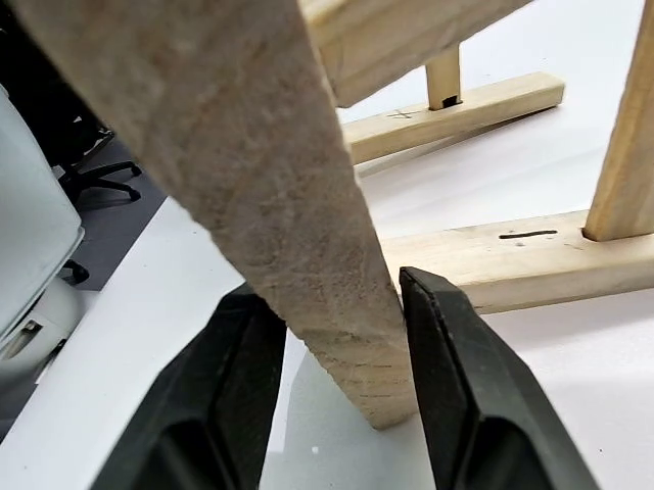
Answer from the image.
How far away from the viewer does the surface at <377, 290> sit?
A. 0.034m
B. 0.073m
B
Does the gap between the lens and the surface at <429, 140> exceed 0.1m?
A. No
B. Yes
B
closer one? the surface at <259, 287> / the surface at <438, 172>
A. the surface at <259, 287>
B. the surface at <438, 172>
A
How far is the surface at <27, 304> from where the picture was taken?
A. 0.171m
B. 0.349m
A
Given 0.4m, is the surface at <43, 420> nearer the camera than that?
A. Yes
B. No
A
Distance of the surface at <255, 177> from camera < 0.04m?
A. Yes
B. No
B
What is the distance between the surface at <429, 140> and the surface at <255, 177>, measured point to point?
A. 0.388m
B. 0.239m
B
